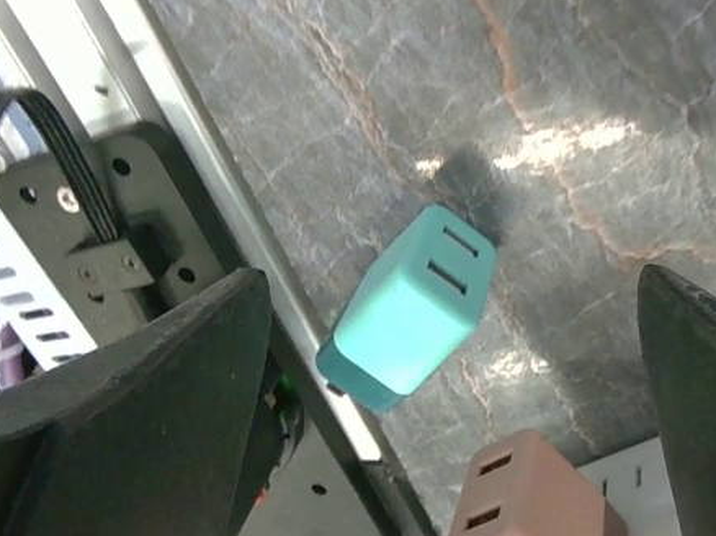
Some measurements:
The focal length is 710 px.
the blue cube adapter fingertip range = 1 in
